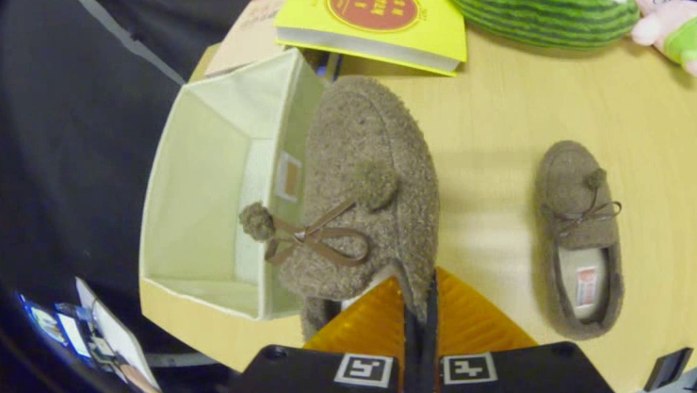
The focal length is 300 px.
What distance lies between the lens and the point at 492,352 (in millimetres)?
69

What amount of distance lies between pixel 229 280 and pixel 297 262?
12.25 inches

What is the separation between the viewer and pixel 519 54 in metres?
0.343

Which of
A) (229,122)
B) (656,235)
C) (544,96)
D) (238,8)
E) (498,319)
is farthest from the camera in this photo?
(238,8)

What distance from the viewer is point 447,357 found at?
7.1 centimetres

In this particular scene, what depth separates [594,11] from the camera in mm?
205

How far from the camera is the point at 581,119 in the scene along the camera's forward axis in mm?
283

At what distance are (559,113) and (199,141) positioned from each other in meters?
0.472

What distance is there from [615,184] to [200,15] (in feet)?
3.270

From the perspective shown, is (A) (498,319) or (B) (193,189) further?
(B) (193,189)

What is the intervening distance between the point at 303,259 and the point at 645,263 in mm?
350

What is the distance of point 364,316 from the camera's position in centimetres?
10.8

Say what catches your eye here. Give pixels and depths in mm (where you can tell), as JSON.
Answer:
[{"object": "wooden table", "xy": [682, 183]}, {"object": "yellow book", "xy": [371, 18], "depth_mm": 338}, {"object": "brown fuzzy slipper", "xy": [366, 183]}, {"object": "pink-and-green plush toy", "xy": [682, 37]}, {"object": "watermelon-slice plush", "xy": [536, 4], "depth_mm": 240}]

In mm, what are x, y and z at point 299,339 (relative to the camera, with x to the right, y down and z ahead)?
(-74, 212, 345)

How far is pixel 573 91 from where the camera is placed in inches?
11.63

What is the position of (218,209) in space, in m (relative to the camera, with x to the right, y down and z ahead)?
(-0.185, 0.028, 0.402)

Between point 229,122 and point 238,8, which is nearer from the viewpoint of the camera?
point 229,122

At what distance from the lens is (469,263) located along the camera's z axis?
0.981 feet
